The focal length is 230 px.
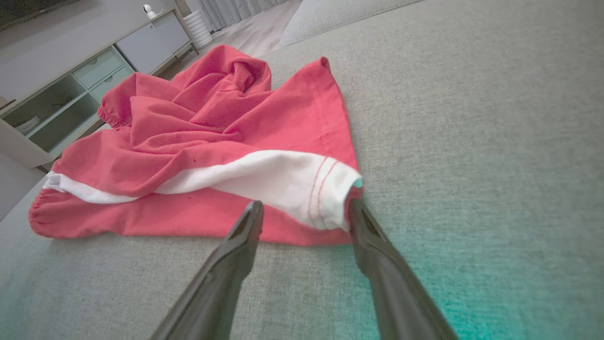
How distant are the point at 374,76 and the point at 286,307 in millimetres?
169

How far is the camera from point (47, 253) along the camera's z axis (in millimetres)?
215

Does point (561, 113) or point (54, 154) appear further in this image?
point (54, 154)

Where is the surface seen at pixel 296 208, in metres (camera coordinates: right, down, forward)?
(-0.003, 0.008, 0.104)

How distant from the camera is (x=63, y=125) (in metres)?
1.584

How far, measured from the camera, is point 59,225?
19.2 cm

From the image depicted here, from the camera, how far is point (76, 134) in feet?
5.160

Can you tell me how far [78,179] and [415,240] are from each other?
26.3 cm

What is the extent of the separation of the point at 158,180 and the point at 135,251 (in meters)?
0.056

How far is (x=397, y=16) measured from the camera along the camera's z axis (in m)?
0.254

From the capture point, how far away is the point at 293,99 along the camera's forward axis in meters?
0.171

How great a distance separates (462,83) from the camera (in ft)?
0.456

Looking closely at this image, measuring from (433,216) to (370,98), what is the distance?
0.096 metres

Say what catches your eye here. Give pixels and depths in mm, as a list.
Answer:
- low cabinet (71, 80): 1575 mm

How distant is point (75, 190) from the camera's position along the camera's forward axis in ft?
0.619

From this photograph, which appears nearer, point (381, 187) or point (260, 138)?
point (381, 187)

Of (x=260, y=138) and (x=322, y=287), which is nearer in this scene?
(x=322, y=287)

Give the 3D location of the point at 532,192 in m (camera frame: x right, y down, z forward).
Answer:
(0.094, 0.001, 0.091)
